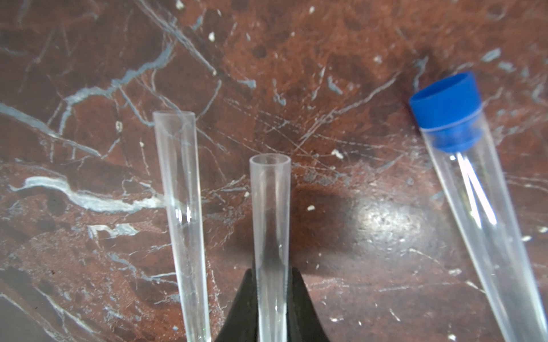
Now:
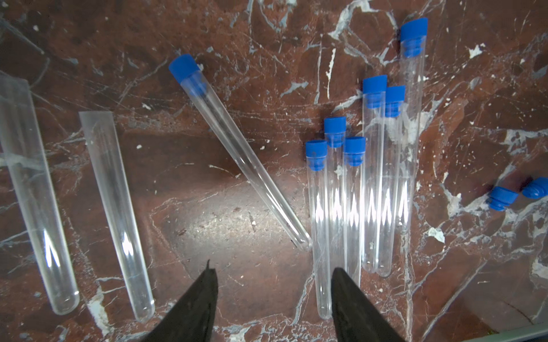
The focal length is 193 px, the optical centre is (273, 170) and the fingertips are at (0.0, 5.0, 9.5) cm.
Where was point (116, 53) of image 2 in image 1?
[314, 69]
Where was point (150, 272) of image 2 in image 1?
out of view
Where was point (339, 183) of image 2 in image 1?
out of view
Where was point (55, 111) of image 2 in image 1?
[217, 152]
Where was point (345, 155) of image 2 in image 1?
out of view
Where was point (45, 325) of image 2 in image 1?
out of view
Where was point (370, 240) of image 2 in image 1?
out of view
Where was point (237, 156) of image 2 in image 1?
[480, 247]
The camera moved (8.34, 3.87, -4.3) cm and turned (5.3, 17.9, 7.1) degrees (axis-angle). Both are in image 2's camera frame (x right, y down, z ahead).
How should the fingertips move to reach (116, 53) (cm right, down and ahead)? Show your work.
Match in image 1: (314, 69)
Lens distortion: small
Without the rotation = (314, 69) rotated by (-5.3, -17.9, -7.1) degrees = (242, 91)
Disparity in x = 242 - 116 = 126 px
Pixels from centre = 242 - 273 = -31 px
Depth = (focal length * move right - pixels from centre * move ahead) / disparity = (193 * 8.34 - (-31) * (-4.3)) / 126 = (1609.62 - 133.3) / 126 = 1476.32 / 126 = 11.7 cm
Right of the camera ≈ -9.5 cm
Down from the camera ≈ -6.7 cm
From the fingertips = (right, down, depth) - fingertips = (-9.5, -6.7, 11.7) - (0.0, 5.0, 9.5) = (-9.5, -11.7, 2.2) cm
Is that point where the fingertips would close? no
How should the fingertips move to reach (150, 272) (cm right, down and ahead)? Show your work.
Match in image 1: out of view, so can't triangulate
Depth ≈ 15.3 cm
Right of the camera ≈ -9.8 cm
Down from the camera ≈ 7.6 cm
From the fingertips = (right, down, depth) - fingertips = (-9.8, 7.6, 15.3) - (0.0, 5.0, 9.5) = (-9.8, 2.6, 5.8) cm
Is that point where the fingertips would close? no
